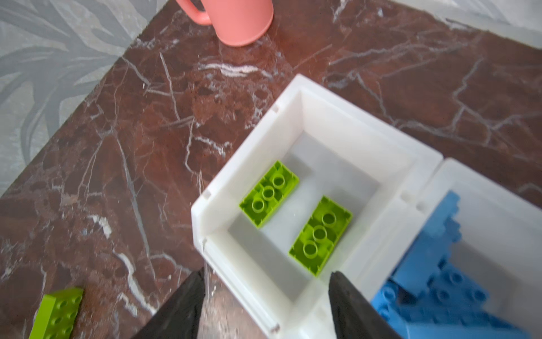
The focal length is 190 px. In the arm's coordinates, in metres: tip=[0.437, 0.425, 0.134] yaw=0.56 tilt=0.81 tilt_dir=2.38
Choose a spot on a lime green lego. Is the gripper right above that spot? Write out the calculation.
Lime green lego: at (322, 231)
Where the gripper would land: (289, 256)
Error right in the picture ≈ 0.035 m
Error up in the picture ≈ 0.023 m
Picture right, in the arm's axes = (cos(yaw), sin(yaw)) = (cos(0.56), sin(0.56)) = (0.847, 0.531)
Picture up, in the arm's axes = (-sin(yaw), cos(yaw)) = (-0.531, 0.847)
Move = error right * picture right + error up * picture up = 0.035 * (0.847, 0.531) + 0.023 * (-0.531, 0.847) = (0.017, 0.038) m
Goal = tip + move = (0.437, 0.425) + (0.017, 0.038) = (0.454, 0.463) m
Distance to move = sqrt(0.017^2 + 0.038^2) = 0.042 m
Lined up (within 0.02 m)? 0.042 >= 0.02, so no
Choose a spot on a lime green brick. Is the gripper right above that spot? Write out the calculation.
Lime green brick: at (59, 306)
Where the gripper would land: (289, 256)
Error right in the picture ≈ -0.273 m
Error up in the picture ≈ -0.053 m
Picture right, in the arm's axes = (cos(yaw), sin(yaw)) = (cos(0.56), sin(0.56)) = (0.847, 0.531)
Picture up, in the arm's axes = (-sin(yaw), cos(yaw)) = (-0.531, 0.847)
Move = error right * picture right + error up * picture up = -0.273 * (0.847, 0.531) + (-0.053) * (-0.531, 0.847) = (-0.203, -0.190) m
Goal = tip + move = (0.437, 0.425) + (-0.203, -0.190) = (0.234, 0.235) m
Distance to move = sqrt((-0.203)^2 + (-0.190)^2) = 0.278 m
Lined up (within 0.02 m)? 0.278 >= 0.02, so no
